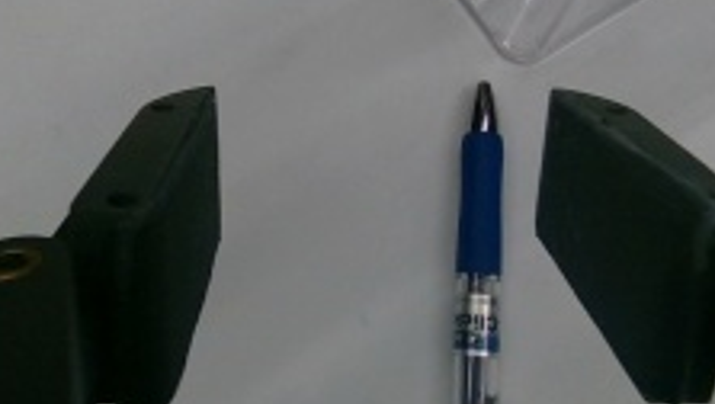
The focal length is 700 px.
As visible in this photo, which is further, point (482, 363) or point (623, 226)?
point (482, 363)

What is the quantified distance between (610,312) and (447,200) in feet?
0.33

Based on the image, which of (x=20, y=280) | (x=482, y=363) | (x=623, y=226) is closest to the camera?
(x=20, y=280)

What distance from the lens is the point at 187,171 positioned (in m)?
0.09

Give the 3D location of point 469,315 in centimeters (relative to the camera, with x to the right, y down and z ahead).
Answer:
(2.8, 2.8, 18.0)

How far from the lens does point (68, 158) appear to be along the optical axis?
200 mm

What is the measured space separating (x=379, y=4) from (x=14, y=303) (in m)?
0.16

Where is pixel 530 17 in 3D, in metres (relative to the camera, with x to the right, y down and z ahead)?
(0.046, -0.049, 0.181)

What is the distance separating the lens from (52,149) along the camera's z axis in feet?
0.66

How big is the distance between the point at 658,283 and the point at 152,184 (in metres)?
0.06

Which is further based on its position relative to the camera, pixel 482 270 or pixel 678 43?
pixel 678 43

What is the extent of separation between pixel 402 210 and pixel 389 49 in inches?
1.91

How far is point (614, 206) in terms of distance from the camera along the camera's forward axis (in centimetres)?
9.4

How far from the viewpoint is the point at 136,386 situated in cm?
7.5

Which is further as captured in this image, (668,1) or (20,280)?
(668,1)

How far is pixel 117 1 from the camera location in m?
0.21

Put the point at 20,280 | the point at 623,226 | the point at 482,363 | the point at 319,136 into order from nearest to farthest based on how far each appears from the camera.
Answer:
the point at 20,280, the point at 623,226, the point at 482,363, the point at 319,136

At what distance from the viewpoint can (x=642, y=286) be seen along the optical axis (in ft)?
0.29

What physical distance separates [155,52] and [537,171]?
11.8 centimetres

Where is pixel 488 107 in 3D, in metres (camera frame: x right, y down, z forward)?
(0.036, -0.026, 0.193)

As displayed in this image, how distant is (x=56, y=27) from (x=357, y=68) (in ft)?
0.31

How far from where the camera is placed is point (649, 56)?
0.666 feet

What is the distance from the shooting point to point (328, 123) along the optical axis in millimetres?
201
